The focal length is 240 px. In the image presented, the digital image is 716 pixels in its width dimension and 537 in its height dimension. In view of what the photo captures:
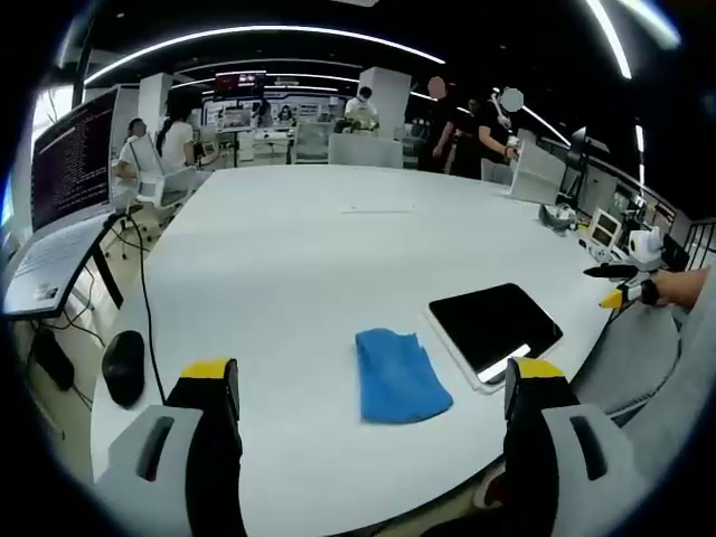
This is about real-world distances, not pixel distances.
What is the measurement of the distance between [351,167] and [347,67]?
4459 mm

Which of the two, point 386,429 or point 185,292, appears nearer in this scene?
point 386,429

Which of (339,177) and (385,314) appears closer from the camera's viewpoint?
(385,314)

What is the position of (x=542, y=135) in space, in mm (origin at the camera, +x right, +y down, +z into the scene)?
(4002, -2938, 3718)

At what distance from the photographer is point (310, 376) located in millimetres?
227

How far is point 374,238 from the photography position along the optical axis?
504 mm

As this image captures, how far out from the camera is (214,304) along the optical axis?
0.930 ft

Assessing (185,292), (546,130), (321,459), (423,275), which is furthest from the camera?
(546,130)

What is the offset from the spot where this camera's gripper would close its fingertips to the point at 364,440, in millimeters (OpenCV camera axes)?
(0, 113, 51)

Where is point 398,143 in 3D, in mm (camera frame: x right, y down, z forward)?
(191, -730, 1301)

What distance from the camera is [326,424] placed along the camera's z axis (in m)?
0.184

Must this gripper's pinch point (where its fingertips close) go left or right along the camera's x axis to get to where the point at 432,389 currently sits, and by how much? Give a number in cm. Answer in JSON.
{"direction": "right", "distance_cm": 7.2}

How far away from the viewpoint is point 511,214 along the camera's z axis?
0.889m

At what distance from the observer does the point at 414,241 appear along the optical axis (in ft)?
1.706

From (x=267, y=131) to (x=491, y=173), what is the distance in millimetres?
2623

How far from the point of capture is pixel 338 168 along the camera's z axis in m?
1.095

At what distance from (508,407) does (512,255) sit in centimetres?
56.7

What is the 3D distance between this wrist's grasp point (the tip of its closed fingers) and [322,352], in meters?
0.149

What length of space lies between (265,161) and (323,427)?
124.42 inches

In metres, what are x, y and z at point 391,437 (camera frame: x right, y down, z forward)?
(0.022, 0.164, 0.179)

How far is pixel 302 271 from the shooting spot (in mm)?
378

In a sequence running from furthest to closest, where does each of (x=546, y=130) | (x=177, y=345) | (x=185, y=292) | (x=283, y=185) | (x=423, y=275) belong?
(x=546, y=130), (x=283, y=185), (x=423, y=275), (x=185, y=292), (x=177, y=345)

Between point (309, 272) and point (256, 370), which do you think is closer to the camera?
point (256, 370)

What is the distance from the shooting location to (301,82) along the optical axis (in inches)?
141.98

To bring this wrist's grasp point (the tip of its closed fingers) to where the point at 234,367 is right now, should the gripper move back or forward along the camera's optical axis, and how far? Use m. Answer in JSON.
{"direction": "back", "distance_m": 0.036}

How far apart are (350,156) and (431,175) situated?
1.579ft

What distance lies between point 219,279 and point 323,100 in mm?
4559
